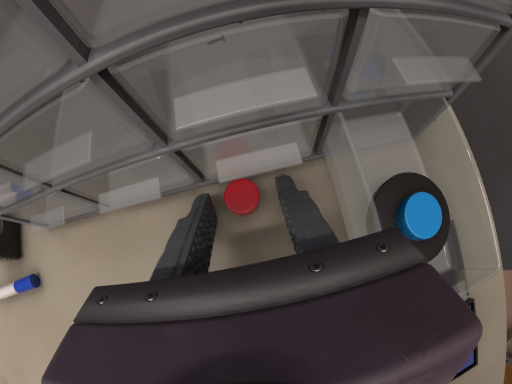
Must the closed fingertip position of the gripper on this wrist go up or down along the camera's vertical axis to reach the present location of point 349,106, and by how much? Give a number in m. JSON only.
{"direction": "up", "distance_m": 0.053}

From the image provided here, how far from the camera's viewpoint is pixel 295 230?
0.108m

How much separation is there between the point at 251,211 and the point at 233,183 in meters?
0.026

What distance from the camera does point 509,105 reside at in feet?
0.695

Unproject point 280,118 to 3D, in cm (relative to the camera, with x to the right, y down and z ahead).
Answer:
(1.3, -3.9, 13.1)

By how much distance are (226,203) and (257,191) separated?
0.025 m

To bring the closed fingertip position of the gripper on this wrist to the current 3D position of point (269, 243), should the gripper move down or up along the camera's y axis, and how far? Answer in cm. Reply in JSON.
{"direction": "down", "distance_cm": 3.4}

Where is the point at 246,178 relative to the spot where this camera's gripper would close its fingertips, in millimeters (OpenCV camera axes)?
(0, -17, 21)

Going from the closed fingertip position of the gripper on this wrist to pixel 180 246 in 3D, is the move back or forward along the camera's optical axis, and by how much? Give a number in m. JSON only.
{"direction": "back", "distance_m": 0.070}

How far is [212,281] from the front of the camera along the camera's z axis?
71 mm

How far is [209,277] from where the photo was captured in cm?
7.3

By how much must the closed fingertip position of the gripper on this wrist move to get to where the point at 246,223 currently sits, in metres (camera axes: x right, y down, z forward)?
(0.000, 0.019, 0.012)

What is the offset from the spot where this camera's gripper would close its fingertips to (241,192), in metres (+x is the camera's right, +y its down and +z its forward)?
(-0.003, -0.005, 0.006)

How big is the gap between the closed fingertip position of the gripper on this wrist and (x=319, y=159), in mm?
72

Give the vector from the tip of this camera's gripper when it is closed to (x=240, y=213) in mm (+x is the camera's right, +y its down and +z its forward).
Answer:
(-4, 11, 3)

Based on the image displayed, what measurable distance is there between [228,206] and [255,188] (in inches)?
0.97

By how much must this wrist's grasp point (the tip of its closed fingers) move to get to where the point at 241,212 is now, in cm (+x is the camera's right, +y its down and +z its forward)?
(-0.3, 1.0, 0.3)

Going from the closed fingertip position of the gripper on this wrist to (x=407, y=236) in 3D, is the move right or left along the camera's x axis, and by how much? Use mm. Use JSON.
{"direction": "right", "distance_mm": 108}

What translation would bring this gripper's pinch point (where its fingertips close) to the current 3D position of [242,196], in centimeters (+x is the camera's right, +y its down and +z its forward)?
(-0.3, -0.2, 0.5)

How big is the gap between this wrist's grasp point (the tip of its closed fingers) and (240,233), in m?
0.030
